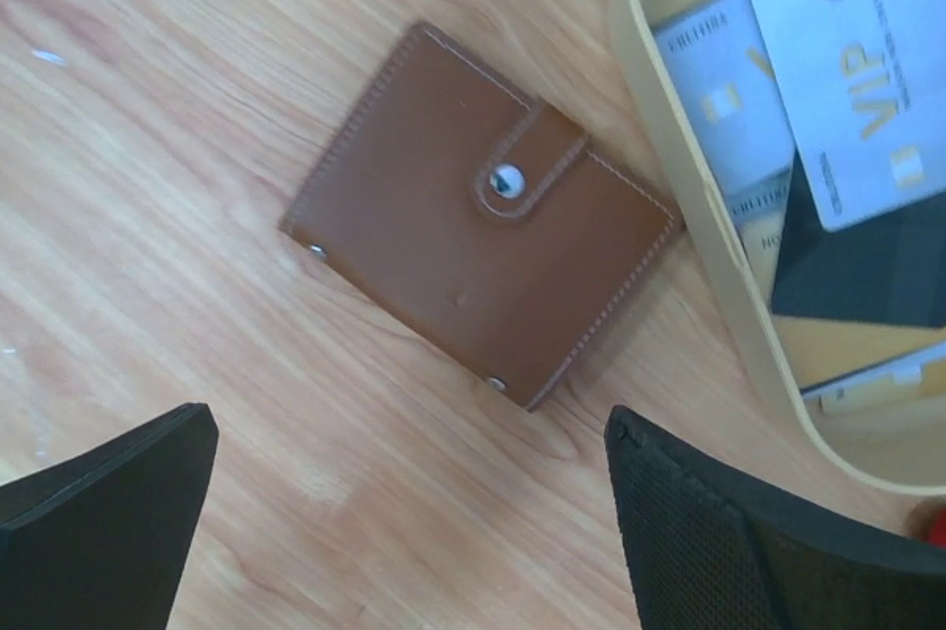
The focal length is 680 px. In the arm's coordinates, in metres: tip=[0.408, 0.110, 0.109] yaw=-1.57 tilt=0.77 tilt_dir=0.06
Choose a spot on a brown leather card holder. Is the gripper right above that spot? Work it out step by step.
Brown leather card holder: pixel (465, 208)
Where the gripper would land: (426, 361)
Error right in the image ≈ 0.013 m
Error up in the image ≈ 0.051 m
Image right, in the arm's axes = (cos(yaw), sin(yaw)) = (cos(-1.57), sin(-1.57)) = (0.001, -1.000)
Image up, in the arm's axes = (-sin(yaw), cos(yaw)) = (1.000, 0.001)
Move = error right × image right + error up × image up = 0.013 × (0.001, -1.000) + 0.051 × (1.000, 0.001) = (0.051, -0.013) m
New position = tip + move = (0.408, 0.110) + (0.051, -0.013) = (0.459, 0.097) m
Distance to move = √(0.051² + (-0.013)²) = 0.053 m
Lined up (within 0.02 m)? 0.053 ≥ 0.02, so no
